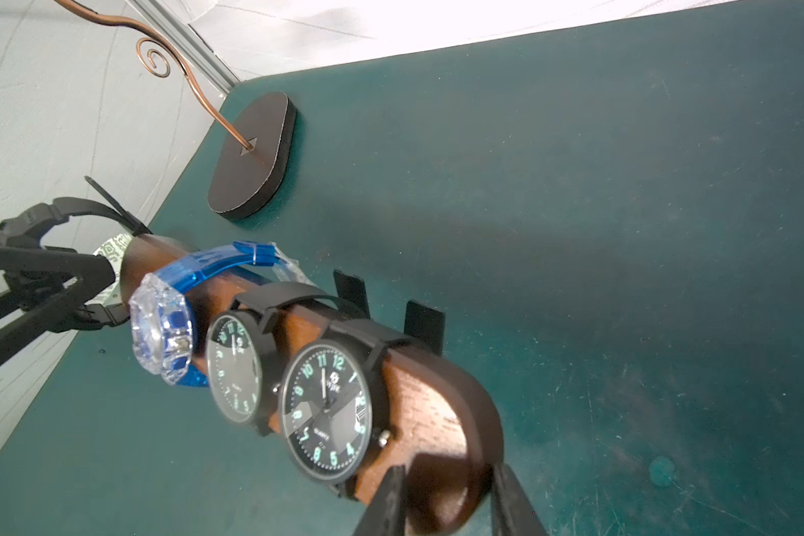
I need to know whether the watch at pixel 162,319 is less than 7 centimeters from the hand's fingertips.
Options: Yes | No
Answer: No
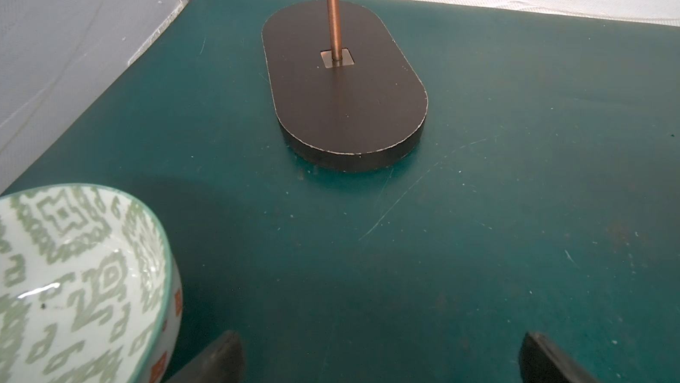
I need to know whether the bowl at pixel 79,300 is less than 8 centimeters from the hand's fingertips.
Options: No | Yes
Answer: No
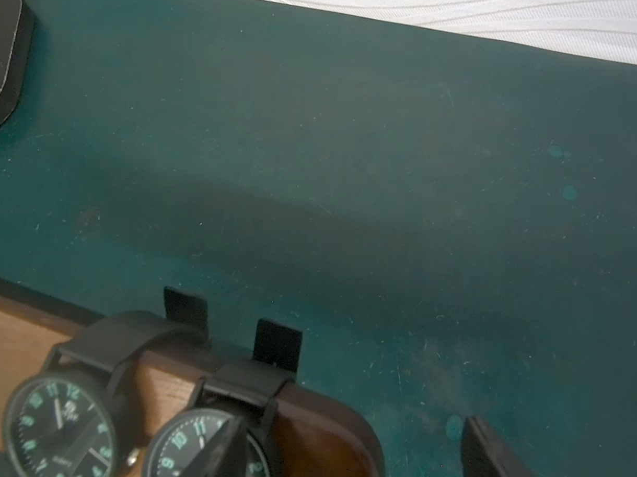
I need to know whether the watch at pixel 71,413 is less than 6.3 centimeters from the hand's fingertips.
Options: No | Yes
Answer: No
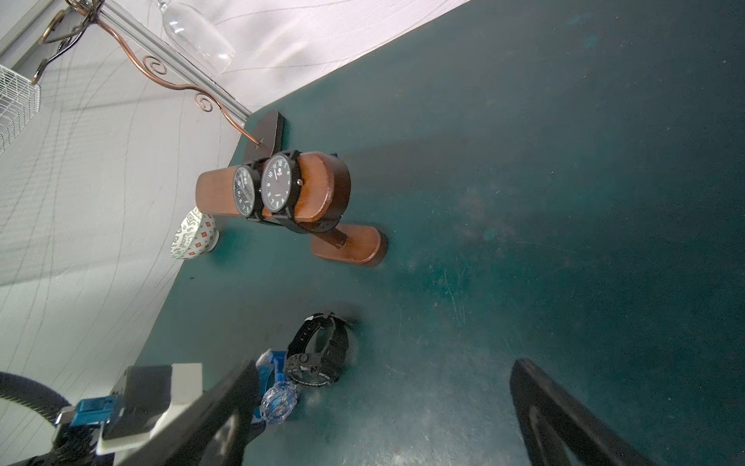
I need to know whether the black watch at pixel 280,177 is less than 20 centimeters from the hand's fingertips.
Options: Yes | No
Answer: Yes
